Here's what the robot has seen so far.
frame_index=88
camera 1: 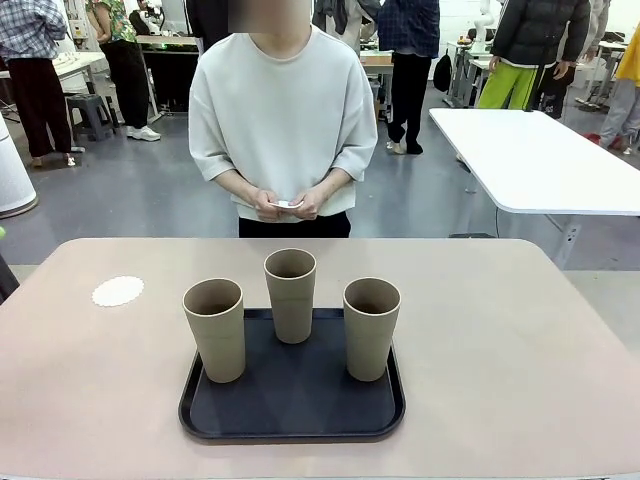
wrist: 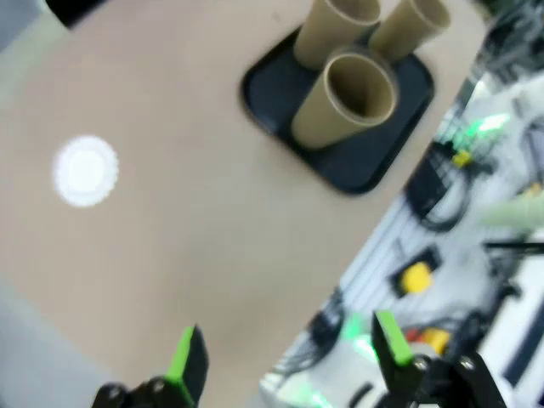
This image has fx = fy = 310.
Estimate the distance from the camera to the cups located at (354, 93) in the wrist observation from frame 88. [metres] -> 0.373
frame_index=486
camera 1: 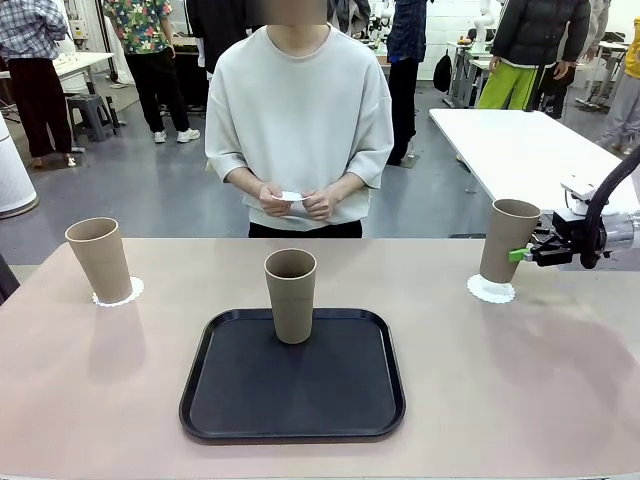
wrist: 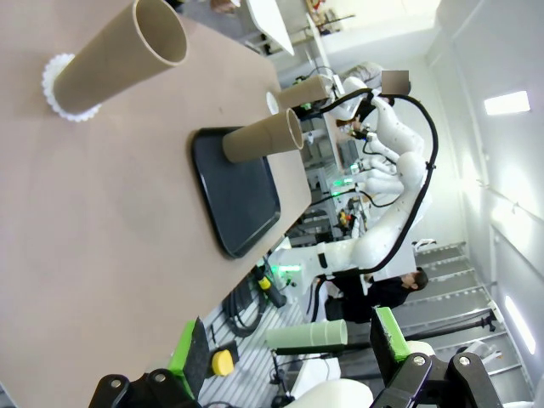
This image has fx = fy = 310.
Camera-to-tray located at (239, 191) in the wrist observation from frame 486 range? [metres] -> 0.685
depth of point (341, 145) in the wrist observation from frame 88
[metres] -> 0.462
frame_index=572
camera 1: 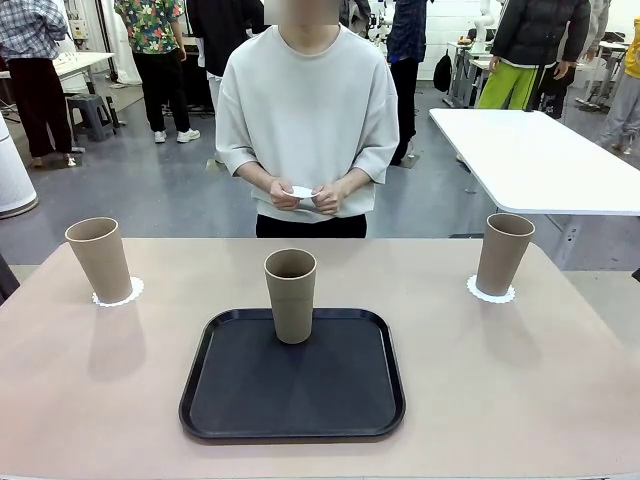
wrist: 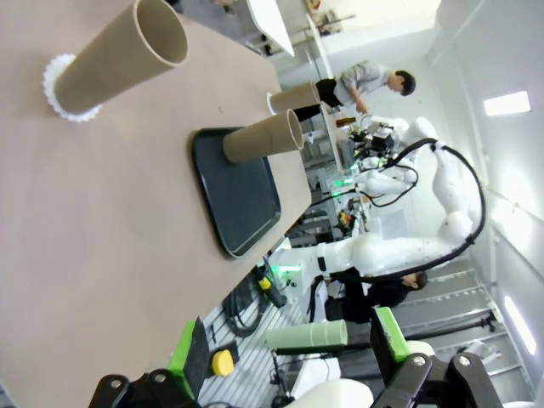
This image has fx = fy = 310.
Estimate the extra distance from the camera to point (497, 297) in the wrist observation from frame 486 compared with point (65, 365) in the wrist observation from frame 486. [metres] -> 3.088
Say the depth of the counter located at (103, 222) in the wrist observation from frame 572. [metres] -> 0.341
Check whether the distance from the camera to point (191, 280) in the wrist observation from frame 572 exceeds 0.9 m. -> No.
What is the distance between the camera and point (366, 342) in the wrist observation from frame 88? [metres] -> 0.549
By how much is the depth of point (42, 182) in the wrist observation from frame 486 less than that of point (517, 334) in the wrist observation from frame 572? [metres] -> 2.226
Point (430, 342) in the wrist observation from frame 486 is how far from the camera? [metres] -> 3.166
